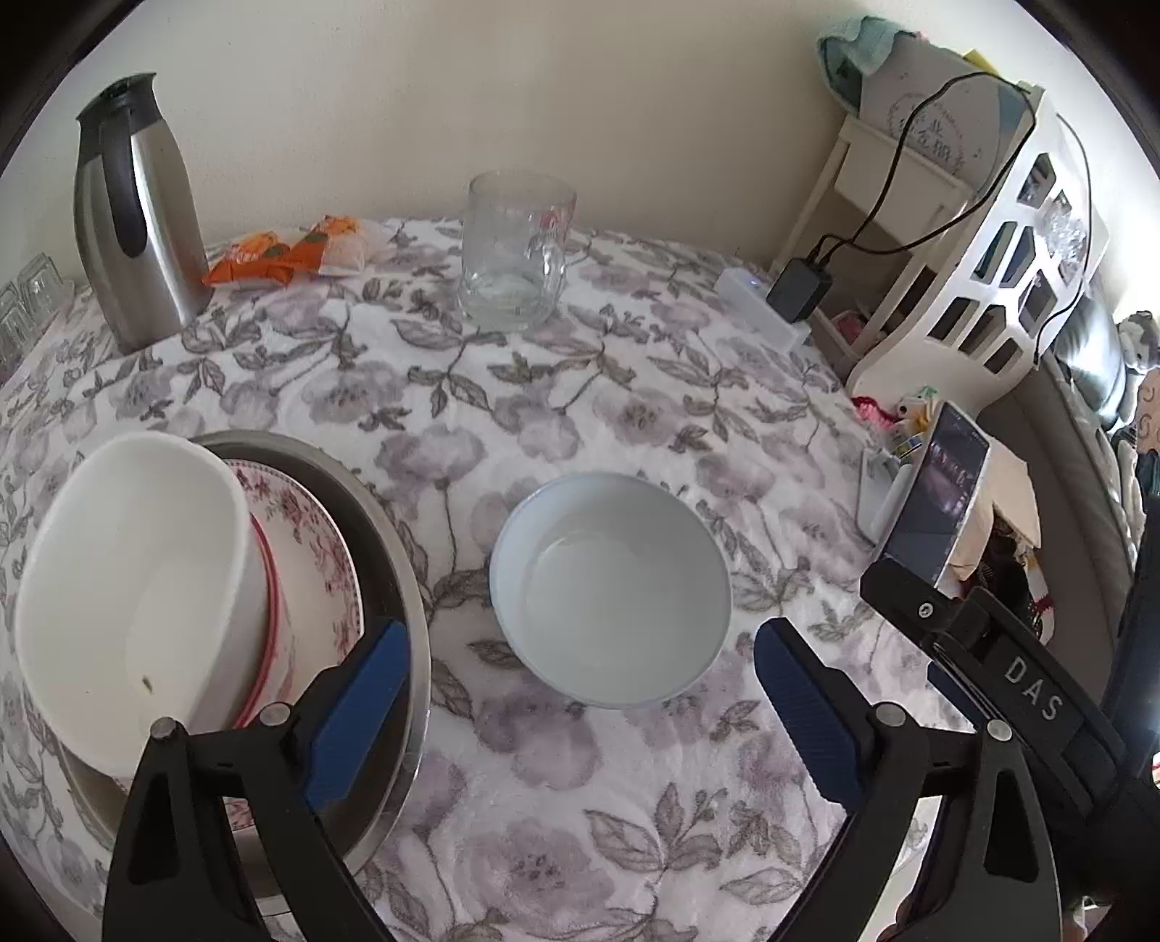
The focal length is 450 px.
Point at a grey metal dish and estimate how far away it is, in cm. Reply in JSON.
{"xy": [356, 822], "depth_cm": 11.7}
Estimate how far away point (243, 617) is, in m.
0.09
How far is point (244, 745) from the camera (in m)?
0.05
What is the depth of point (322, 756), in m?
0.06
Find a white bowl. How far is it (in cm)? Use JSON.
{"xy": [610, 580], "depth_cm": 22.9}
